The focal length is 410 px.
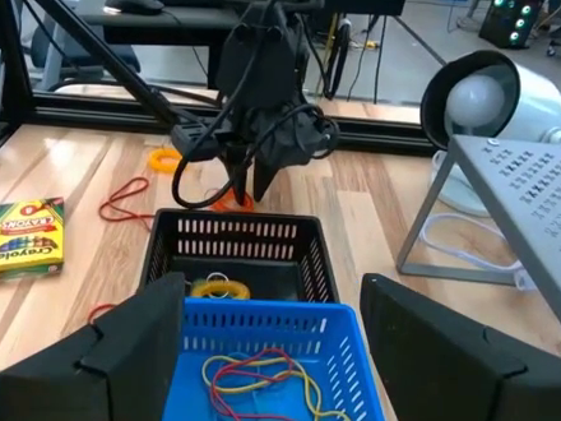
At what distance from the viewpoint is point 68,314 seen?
337 millimetres

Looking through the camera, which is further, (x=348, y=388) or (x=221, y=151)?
(x=221, y=151)

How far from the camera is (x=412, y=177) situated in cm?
59.5

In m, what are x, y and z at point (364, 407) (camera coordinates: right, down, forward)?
(0.053, 0.126, 0.269)

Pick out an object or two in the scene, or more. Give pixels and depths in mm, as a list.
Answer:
- blue basket (259,357): 328 mm

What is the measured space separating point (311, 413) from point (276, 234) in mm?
165

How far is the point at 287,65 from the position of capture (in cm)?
32.8

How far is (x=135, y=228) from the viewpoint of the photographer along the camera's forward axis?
1.426 feet

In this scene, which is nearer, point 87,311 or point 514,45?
point 87,311

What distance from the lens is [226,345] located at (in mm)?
327

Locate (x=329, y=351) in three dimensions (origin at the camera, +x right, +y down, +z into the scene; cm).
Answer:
(3.8, 11.2, 33.3)

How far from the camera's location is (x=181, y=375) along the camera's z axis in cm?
30.9

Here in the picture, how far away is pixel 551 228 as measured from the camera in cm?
26.7

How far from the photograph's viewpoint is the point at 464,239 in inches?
19.71

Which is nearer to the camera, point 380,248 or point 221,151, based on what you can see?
point 221,151

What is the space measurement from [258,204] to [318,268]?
152mm

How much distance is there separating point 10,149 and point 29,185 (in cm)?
9.7

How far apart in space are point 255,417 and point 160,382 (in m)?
0.238
